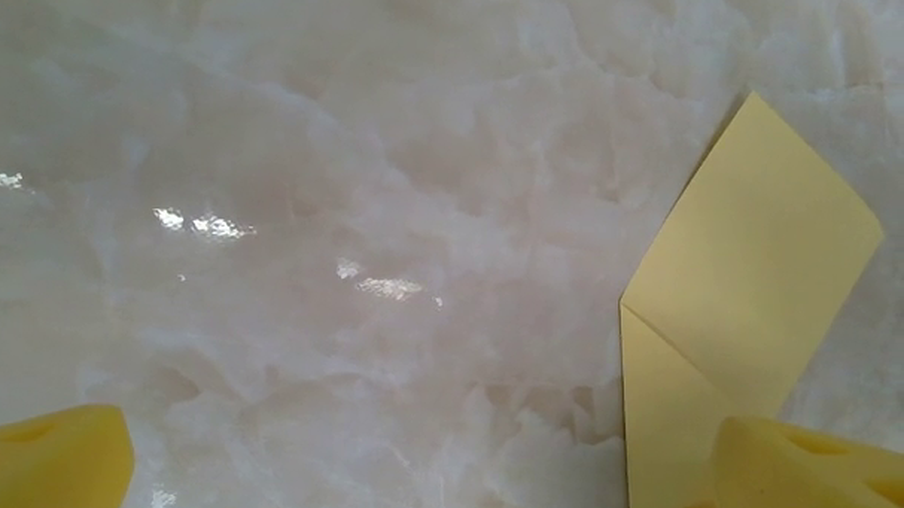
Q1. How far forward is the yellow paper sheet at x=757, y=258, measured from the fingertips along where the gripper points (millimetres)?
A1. 142mm

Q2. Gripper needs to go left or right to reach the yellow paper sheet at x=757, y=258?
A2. right

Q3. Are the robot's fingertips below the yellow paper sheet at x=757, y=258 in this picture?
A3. yes

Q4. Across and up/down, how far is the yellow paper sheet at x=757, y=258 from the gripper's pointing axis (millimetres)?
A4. 139mm right; 46mm down

